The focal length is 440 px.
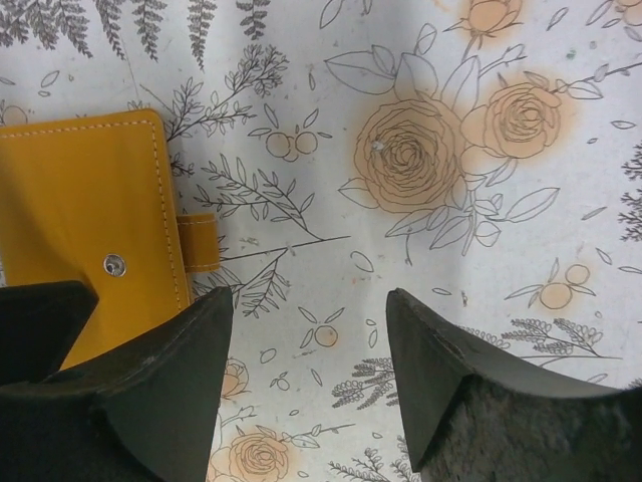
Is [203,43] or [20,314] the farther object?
[203,43]

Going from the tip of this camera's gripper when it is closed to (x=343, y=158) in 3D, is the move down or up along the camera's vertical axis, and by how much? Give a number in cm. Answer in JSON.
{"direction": "up", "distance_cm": 5.1}

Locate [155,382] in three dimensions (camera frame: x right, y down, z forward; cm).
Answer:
(-3.0, 2.6, 7.8)

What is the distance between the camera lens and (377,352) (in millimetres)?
174

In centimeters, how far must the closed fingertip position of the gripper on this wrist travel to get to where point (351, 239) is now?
3.1

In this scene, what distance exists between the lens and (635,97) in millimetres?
152

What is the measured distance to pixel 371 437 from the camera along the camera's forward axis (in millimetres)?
181

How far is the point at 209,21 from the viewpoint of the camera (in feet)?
0.511

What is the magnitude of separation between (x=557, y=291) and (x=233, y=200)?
0.128 m

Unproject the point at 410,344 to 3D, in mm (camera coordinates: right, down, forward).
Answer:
(24, 28, 115)

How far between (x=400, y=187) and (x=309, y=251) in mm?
42

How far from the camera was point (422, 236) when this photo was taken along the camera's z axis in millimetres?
165

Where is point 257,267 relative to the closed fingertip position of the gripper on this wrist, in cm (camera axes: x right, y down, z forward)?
(-2.1, -1.0, 2.2)

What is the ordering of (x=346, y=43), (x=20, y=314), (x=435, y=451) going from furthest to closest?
1. (x=346, y=43)
2. (x=20, y=314)
3. (x=435, y=451)

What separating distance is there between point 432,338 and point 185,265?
100mm

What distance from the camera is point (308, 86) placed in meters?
0.158

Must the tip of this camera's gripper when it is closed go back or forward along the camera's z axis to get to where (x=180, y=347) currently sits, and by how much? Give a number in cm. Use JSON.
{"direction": "back", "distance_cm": 5.6}

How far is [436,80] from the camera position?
0.155 metres

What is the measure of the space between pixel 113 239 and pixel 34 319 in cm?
3.6

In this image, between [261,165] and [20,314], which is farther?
[261,165]

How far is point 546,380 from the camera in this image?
7.6 cm

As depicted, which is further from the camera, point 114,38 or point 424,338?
point 114,38

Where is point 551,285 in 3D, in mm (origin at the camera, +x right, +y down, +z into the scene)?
(87, 17, 165)

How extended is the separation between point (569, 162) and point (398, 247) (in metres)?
0.068

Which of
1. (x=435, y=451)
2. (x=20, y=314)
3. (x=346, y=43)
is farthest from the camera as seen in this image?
(x=346, y=43)

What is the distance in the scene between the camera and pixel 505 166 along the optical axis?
6.24 inches

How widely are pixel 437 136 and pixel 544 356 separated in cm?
9.6
